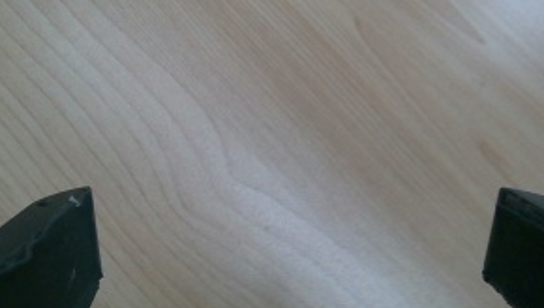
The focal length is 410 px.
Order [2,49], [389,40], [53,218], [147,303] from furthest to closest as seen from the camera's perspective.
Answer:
[389,40] → [2,49] → [147,303] → [53,218]

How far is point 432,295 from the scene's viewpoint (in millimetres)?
180

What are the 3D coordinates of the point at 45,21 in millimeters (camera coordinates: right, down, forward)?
(-106, -62, 190)

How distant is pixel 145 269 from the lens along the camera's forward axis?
0.161 meters

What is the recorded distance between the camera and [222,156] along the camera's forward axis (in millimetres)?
184

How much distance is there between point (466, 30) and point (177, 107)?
16.7cm

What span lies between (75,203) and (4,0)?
0.537 ft

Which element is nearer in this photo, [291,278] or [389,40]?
[291,278]

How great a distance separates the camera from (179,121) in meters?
0.186

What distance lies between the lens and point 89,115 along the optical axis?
0.585ft

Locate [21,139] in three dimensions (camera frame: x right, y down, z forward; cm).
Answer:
(-10.7, -0.6, 16.9)

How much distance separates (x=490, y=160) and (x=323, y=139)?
8.8 cm

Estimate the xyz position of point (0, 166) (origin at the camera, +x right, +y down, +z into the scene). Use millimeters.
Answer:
(-113, 5, 164)

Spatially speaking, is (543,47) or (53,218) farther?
(543,47)

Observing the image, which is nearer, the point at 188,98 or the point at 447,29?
the point at 188,98

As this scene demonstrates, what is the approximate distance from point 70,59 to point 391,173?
0.159m

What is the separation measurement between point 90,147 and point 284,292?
0.103 meters

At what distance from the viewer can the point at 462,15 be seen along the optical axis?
24.1 cm

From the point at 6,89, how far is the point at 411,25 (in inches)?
8.09

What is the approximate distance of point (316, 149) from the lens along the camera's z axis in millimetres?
194

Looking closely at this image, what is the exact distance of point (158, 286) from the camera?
160 millimetres

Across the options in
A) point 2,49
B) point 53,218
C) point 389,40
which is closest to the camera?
point 53,218

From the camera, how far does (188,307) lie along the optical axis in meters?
0.159
